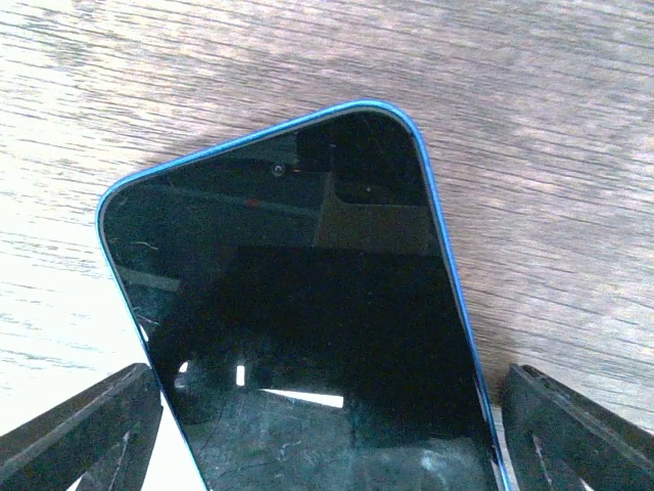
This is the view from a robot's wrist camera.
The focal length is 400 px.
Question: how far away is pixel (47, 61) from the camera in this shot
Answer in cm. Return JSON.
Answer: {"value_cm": 8.6}

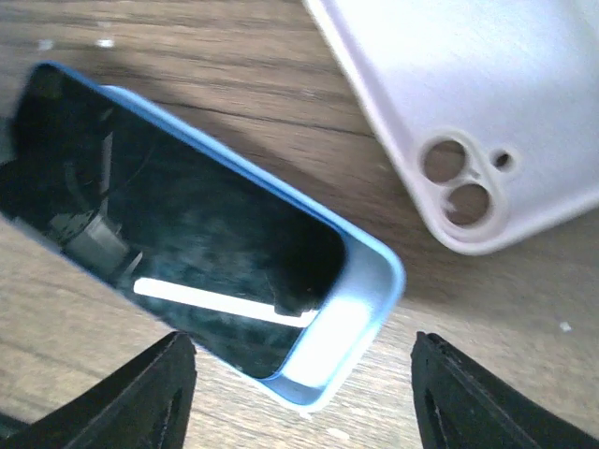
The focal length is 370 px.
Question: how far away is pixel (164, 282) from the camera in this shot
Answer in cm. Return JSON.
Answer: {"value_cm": 14.9}

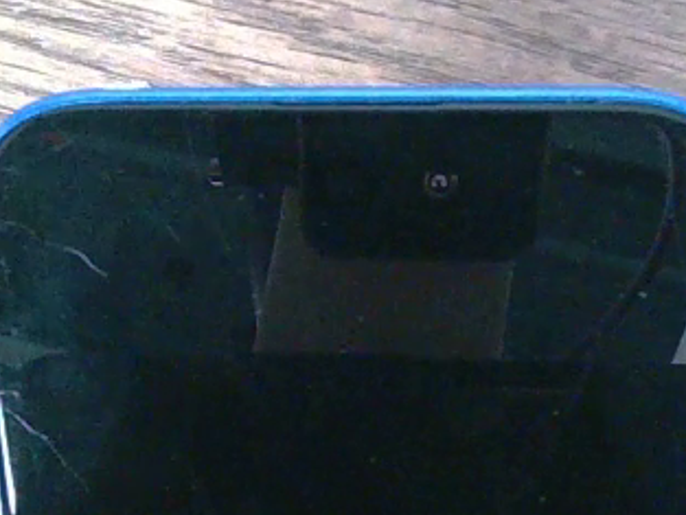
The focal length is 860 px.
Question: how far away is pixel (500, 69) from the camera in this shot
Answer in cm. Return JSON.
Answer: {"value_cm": 15.3}

